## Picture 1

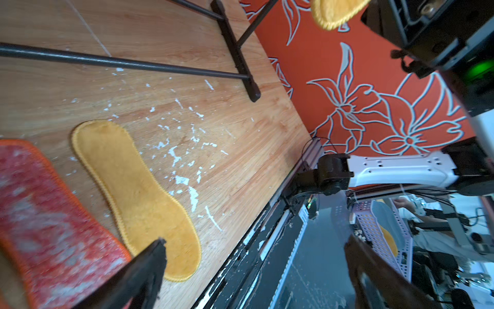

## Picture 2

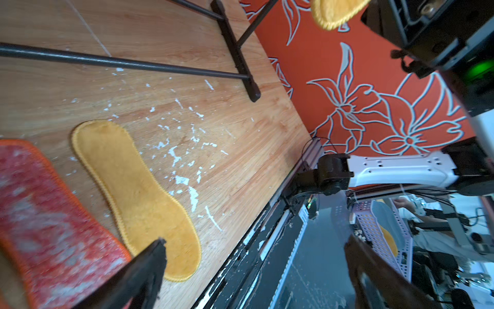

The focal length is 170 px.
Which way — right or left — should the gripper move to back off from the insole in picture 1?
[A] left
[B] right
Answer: [B]
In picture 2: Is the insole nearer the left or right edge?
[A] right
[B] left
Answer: [B]
